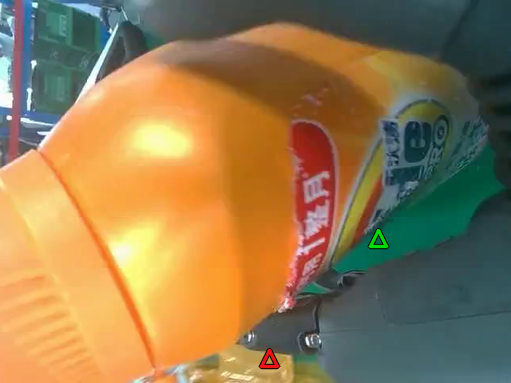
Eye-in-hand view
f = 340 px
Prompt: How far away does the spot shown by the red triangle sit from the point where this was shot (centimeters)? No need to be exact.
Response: 38

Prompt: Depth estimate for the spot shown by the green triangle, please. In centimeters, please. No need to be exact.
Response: 29

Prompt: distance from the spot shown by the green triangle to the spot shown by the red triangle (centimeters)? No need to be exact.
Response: 19

